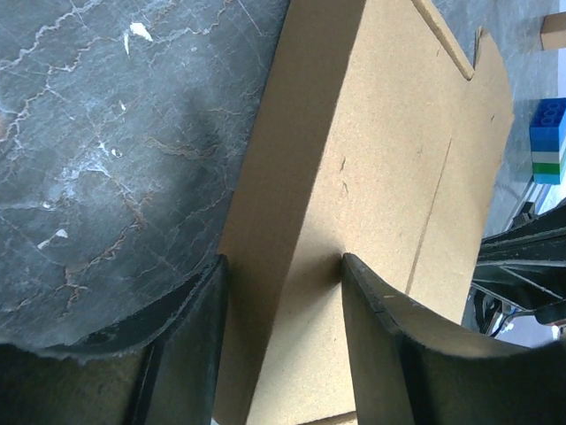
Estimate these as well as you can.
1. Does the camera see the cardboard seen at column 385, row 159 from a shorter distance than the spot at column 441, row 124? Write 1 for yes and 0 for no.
1
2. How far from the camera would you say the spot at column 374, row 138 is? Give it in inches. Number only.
5.8
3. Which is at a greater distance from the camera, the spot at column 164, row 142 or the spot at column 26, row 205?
spot at column 164, row 142
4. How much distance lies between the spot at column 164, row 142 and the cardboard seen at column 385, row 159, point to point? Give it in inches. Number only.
3.4
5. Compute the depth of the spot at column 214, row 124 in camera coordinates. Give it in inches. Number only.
6.1
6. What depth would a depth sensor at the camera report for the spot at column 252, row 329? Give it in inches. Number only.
5.2
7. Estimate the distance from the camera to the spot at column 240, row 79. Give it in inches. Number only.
6.4
